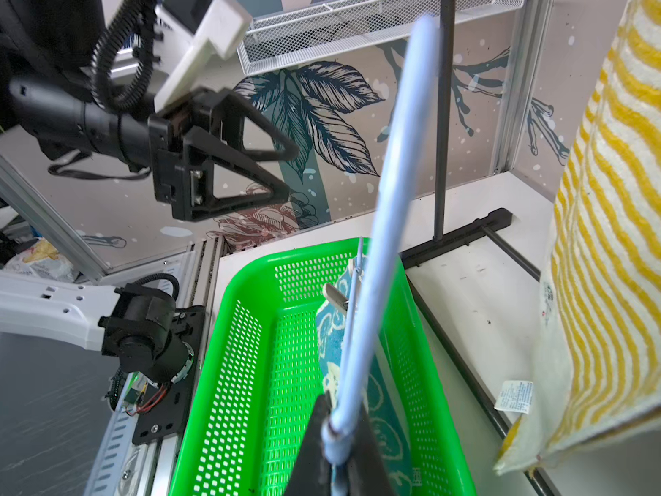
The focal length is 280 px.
From the lens, pixel (64,57) is about twenty centimetres away.
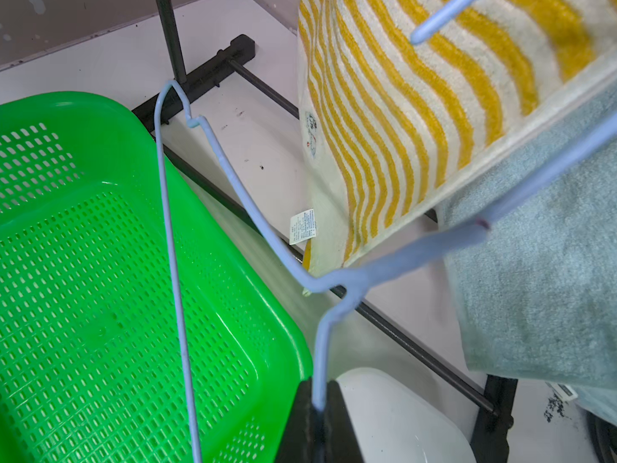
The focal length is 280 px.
From the lens, pixel (115,167) is about thirty-four centimetres away.
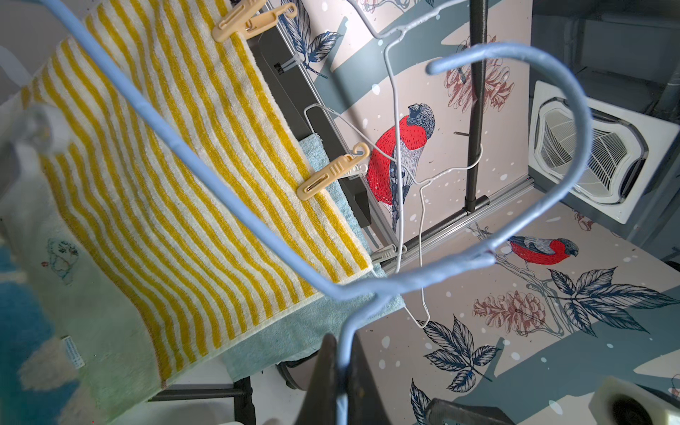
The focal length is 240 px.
From the lens, pixel (513,405) is about fifty-seven centimetres away.
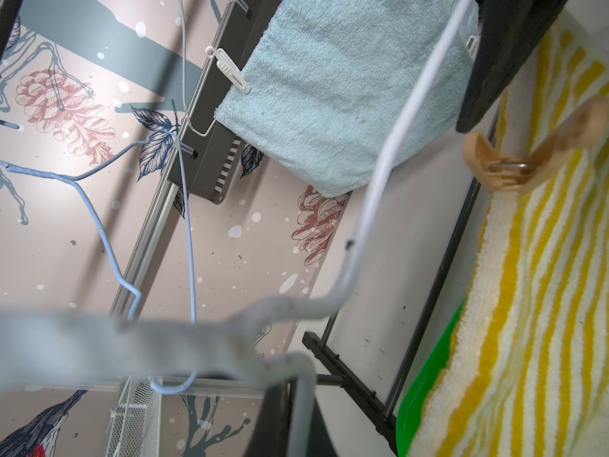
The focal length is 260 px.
From the lens, pixel (88,149) is about forty-five centimetres away.
